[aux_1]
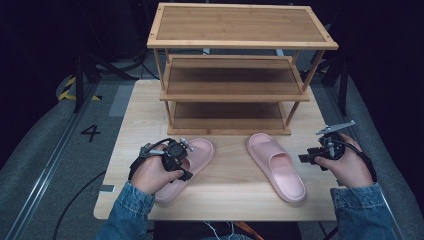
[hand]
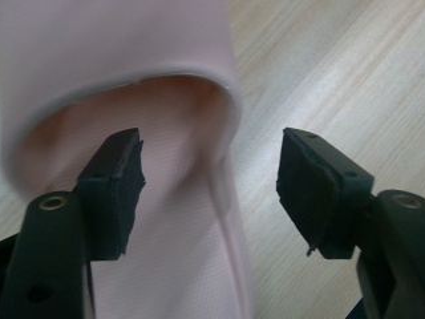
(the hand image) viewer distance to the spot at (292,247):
16.6 cm
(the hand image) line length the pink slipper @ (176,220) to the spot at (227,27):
10.9 cm
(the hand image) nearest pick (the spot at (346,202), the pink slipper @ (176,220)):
the spot at (346,202)
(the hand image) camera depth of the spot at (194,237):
15.6 cm
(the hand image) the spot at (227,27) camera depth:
16.0 cm
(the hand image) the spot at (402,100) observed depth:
17.8 cm
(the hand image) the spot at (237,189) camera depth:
16.0 cm
